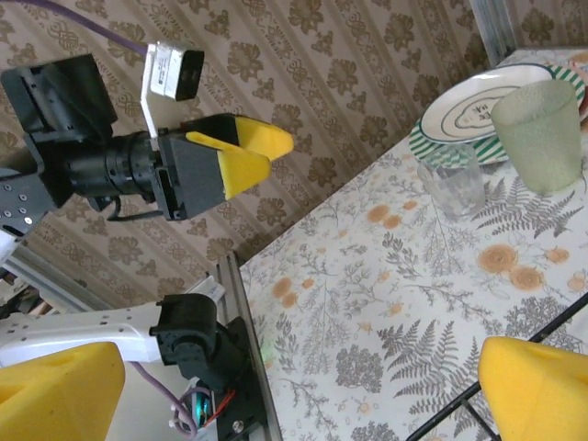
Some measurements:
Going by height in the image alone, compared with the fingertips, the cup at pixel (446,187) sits higher.
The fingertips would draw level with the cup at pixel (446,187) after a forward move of 14 inches.
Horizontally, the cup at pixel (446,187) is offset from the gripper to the right.
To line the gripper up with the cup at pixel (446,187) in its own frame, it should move 7 inches to the right and 3 inches down.
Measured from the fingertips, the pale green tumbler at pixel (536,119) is 15 inches away.
